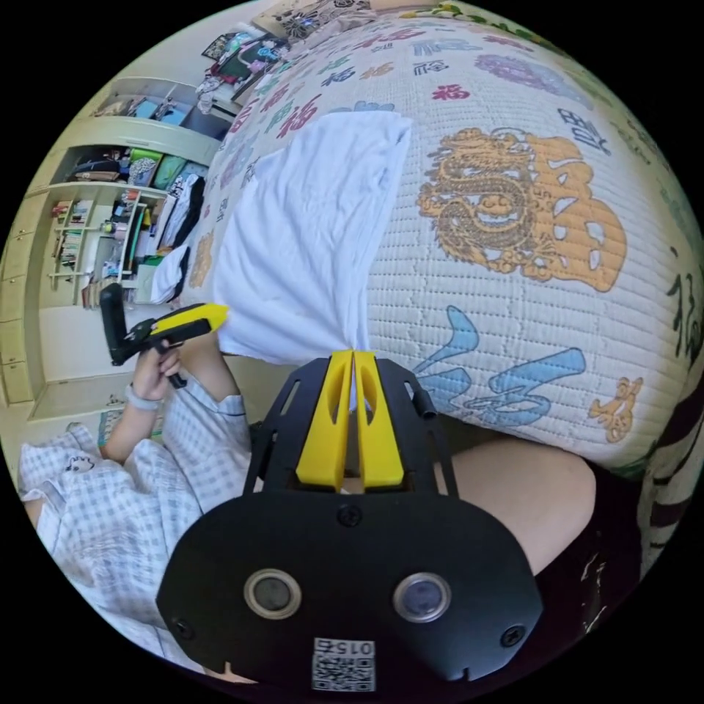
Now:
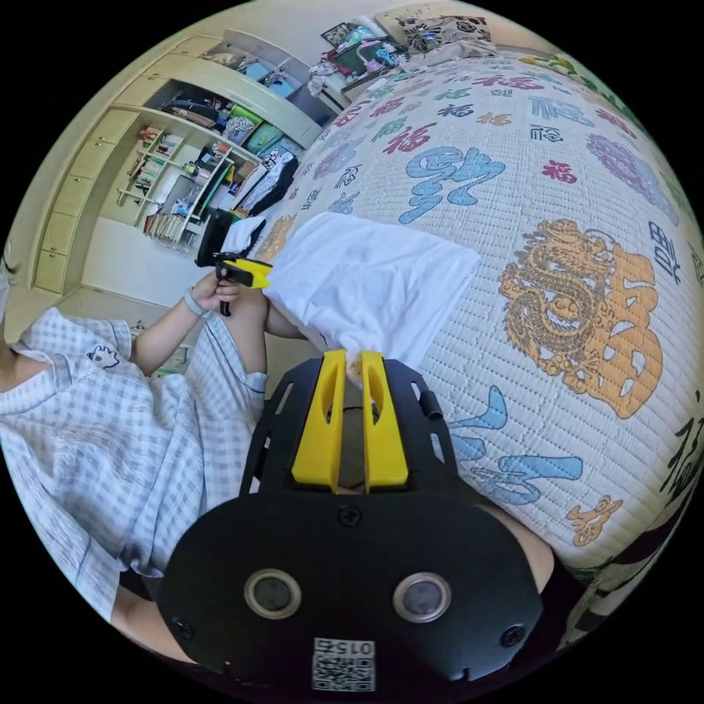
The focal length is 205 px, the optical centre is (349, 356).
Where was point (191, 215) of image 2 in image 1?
[122, 272]
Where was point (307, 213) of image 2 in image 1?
[222, 222]
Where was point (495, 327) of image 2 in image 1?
[429, 248]
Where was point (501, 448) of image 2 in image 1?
[485, 369]
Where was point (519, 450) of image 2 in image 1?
[506, 363]
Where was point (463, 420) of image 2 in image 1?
[432, 355]
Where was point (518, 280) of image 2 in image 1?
[437, 196]
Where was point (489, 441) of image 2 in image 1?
[470, 367]
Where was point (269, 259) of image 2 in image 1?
[202, 284]
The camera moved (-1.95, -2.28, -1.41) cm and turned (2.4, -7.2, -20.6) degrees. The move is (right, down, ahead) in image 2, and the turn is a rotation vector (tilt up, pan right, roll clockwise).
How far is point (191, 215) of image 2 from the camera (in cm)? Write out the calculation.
Same point in image 1: (122, 272)
Lens distortion: too large to triangulate
Depth by eye ≈ 130.2 cm
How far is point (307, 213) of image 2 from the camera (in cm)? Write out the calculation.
Same point in image 1: (222, 222)
Lens distortion: too large to triangulate
Depth by eye ≈ 39.9 cm
